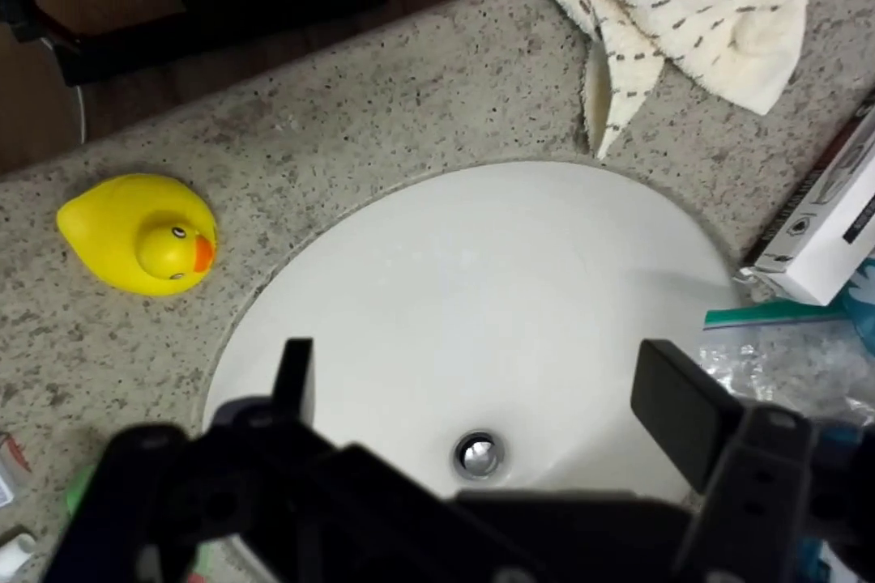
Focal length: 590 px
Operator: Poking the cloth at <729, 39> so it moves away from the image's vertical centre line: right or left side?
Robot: Left
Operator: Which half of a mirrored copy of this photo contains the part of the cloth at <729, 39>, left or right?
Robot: Left
